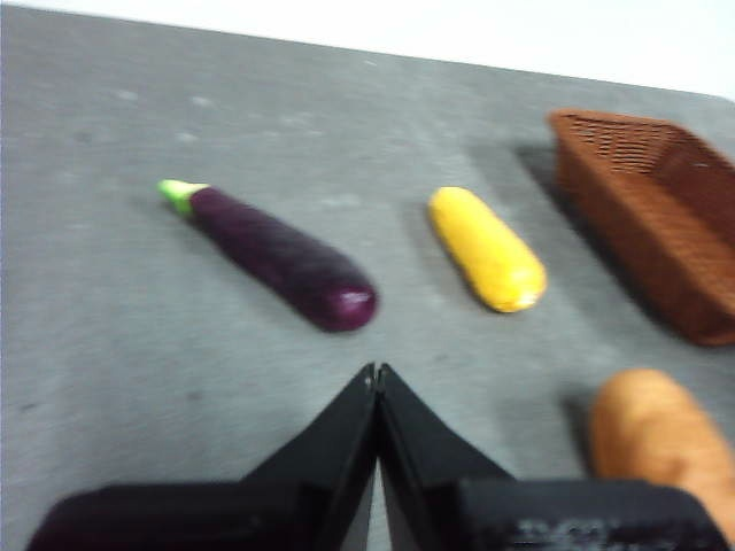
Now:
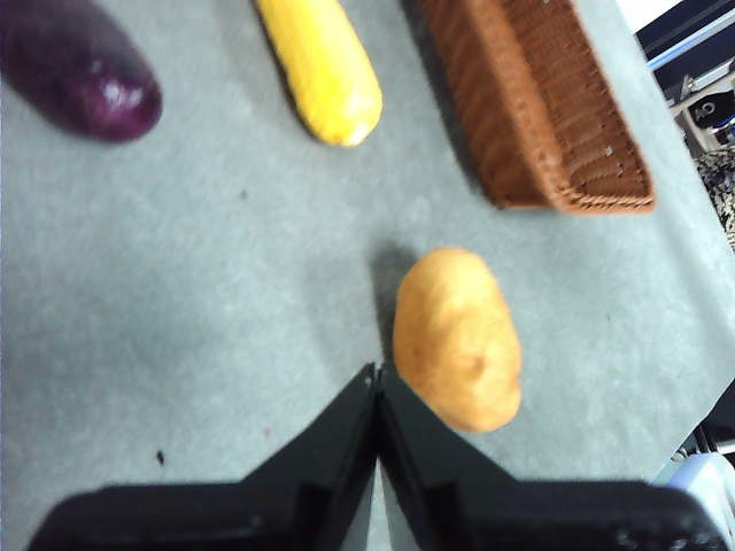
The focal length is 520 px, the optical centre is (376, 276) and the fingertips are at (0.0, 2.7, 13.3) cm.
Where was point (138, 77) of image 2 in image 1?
[363, 286]
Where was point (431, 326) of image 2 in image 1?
[618, 439]
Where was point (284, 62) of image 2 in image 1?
[459, 263]
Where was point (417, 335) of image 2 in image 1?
[609, 453]
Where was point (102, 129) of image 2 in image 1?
[343, 320]
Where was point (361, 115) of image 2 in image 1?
[524, 282]
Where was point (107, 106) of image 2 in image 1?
[345, 305]
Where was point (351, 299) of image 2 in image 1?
[546, 433]
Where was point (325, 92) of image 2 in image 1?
[491, 273]
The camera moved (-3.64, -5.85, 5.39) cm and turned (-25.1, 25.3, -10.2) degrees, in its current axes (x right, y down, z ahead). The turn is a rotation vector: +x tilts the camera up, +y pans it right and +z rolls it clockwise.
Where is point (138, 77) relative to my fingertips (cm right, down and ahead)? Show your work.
Same point in image 1: (363, 286)
Lens distortion: small
Corrected for the turn = (363, 286) rotated by (25.1, -25.3, 10.2) degrees = (118, -1)
Parallax in y = -1 - 77 = -78 px
Pixels from centre = -1 - 276 = -277 px
Depth = (focal length × move down - pixels from centre × move ahead) / parallax = (520 × (-5.85) - (-277) × 5.39) / (-78) = (-3042 - (-1493.03)) / (-78) = -1548.97 / (-78) = 19.9 cm
Right of the camera = (x - centre x) × depth / focal length = (138 - 376) × 19.9 / 520 = -9.1 cm
Down from the camera = (y - centre y) × depth / focal length = (77 - 276) × 19.9 / 520 = -7.6 cm
Offset = (right, down, depth) - fingertips = (-9.1, -7.6, 19.9) - (0.0, 2.7, 13.3) = (-9.1, -10.3, 6.6) cm
Is that point where the fingertips would close? no
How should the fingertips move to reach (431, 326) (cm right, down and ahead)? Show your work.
Same point in image 1: (618, 439)
Lens distortion: small
Corrected for the turn = (618, 439) rotated by (25.1, -25.3, 10.2) degrees = (357, 215)
Parallax in y = 215 - 326 = -111 px
Pixels from centre = 215 - 276 = -61 px
Depth = (focal length × move down - pixels from centre × move ahead) / parallax = (520 × (-5.85) - (-61) × 5.39) / (-111) = (-3042 - (-328.79)) / (-111) = -2713.21 / (-111) = 24.4 cm
Right of the camera = (x - centre x) × depth / focal length = (431 - 376) × 24.4 / 520 = 2.6 cm
Down from the camera = (y - centre y) × depth / focal length = (326 - 276) × 24.4 / 520 = 2.3 cm
Offset = (right, down, depth) - fingertips = (2.6, 2.3, 24.4) - (0.0, 2.7, 13.3) = (2.6, -0.4, 11.1) cm
Is that point where the fingertips would close? no
